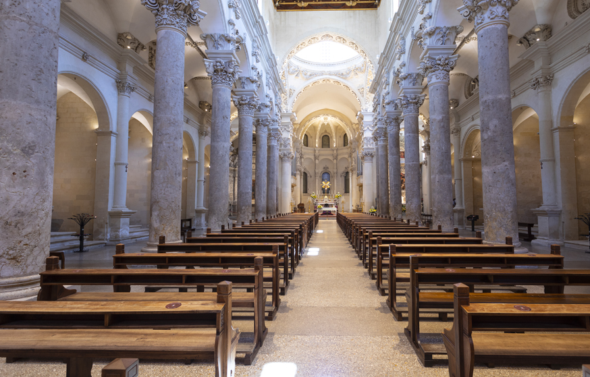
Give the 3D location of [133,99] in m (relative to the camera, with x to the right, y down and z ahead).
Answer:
(-5.94, -3.29, 13.37)

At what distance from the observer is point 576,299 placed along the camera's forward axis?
3.00 metres

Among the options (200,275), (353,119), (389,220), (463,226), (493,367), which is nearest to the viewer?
(493,367)

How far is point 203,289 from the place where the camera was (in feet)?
13.8

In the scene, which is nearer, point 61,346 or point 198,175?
point 61,346

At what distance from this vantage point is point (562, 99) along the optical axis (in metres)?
10.4

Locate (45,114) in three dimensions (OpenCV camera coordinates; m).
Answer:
(-2.67, -0.79, 3.93)

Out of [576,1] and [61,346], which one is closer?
[61,346]

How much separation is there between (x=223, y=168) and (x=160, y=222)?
4.33 m

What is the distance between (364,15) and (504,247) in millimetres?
21229

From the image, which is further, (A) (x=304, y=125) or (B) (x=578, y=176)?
(A) (x=304, y=125)

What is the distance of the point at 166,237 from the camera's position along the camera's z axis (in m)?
6.67

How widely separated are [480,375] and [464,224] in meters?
17.0

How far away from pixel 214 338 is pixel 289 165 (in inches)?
1080

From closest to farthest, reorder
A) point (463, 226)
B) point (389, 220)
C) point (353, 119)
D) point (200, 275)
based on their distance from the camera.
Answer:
point (200, 275)
point (389, 220)
point (463, 226)
point (353, 119)

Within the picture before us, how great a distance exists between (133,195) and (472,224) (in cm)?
1554

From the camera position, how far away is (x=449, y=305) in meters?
3.22

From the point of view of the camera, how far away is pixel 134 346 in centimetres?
192

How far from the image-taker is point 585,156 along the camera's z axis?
1115 centimetres

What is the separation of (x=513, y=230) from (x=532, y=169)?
11756mm

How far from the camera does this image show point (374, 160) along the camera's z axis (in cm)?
2779

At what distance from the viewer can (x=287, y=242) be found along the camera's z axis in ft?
20.2

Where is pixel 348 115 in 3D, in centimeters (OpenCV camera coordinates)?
(545, -737, 3565)
